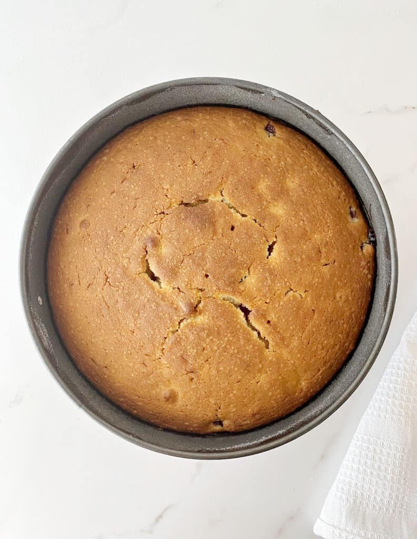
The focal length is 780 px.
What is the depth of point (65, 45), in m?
0.568
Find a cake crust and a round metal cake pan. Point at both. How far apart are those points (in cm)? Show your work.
Cake crust: at (209, 268), depth ≈ 47.3 cm
Round metal cake pan: at (82, 156), depth ≈ 50.5 cm
Offset in the image plane ≈ 11.0 cm
Depth offset = 50.5 − 47.3 = 3.2 cm
Total distance = √(offset in the image plane² + depth offset²) = √(11.0² + 3.2²) = 11.5 cm
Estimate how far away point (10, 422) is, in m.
0.579
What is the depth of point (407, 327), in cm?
55.5
